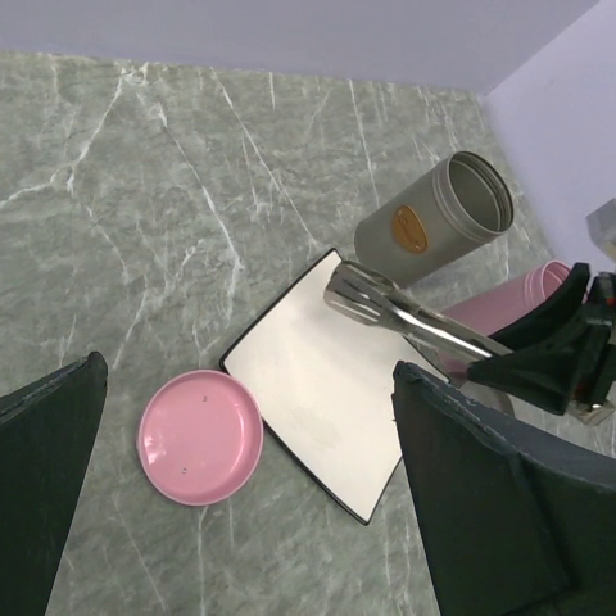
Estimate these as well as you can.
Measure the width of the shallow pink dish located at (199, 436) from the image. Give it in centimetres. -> Just about 11.4 centimetres.
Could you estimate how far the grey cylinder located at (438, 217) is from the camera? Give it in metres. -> Looks like 0.529 metres.
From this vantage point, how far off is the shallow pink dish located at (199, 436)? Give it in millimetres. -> 445 millimetres from the camera.
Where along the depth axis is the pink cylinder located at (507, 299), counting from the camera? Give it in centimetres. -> Roughly 56.1 centimetres.
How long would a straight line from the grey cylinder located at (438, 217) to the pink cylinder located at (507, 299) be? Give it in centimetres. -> About 12.8 centimetres, straight-line.
